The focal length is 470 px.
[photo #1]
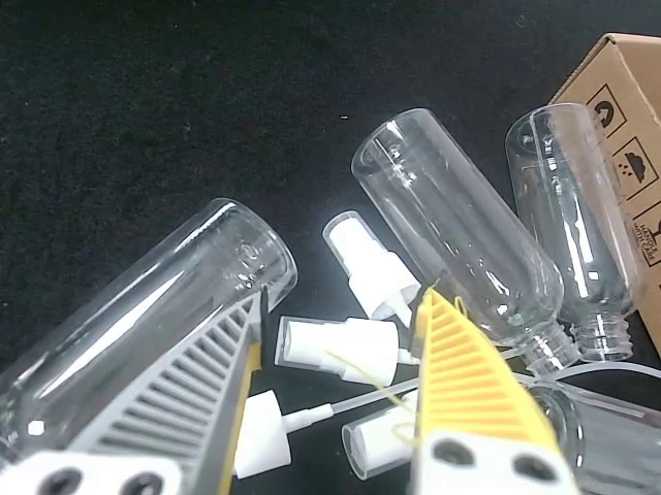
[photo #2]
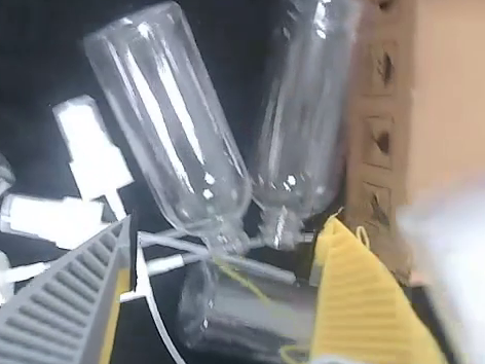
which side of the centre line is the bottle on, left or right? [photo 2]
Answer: left
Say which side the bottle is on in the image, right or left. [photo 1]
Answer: right
